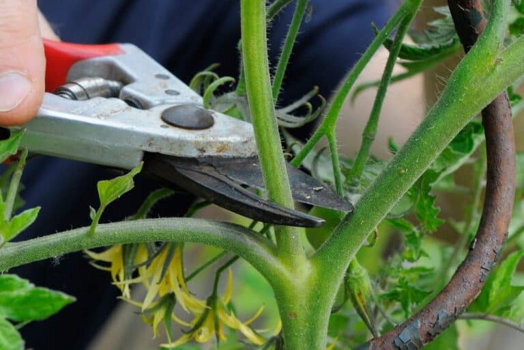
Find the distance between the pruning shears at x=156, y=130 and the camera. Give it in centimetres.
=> 34.5 cm or so.
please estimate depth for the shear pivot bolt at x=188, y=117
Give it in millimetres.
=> 356 mm or so.
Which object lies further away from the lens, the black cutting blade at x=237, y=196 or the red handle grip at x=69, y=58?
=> The red handle grip.
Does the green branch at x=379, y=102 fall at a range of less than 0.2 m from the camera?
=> nope
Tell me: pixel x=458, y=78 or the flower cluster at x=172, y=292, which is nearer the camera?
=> Pixel x=458, y=78, by the look of it.
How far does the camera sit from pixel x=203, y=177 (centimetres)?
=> Approximately 33.4 cm.
